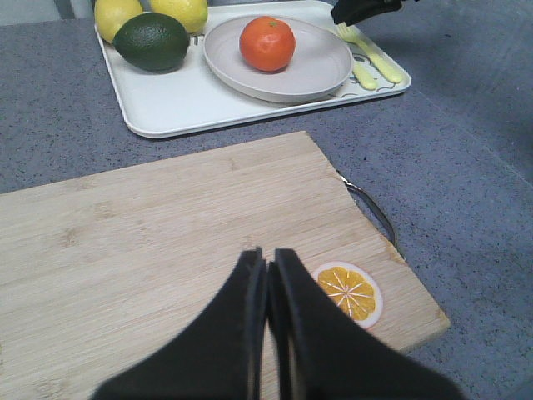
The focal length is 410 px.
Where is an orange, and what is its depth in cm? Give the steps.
Position in the image: (267, 42)
Opposite edges: (242, 31), (292, 56)
Size in pixels = sqrt((292 - 242)**2 + (56 - 31)**2) = 56 px
True size ~ 7.0 cm
Depth = focal length * true size / size in pixels = 410 * 7.0 / 56 = 51.2 cm
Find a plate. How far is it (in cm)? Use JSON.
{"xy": [319, 67], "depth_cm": 57.0}
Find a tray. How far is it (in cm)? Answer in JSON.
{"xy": [187, 100], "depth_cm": 48.1}
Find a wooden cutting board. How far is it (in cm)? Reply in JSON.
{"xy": [115, 256], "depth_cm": 31.7}
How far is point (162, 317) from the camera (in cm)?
29.0
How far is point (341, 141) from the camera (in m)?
0.471
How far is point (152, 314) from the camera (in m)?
0.290
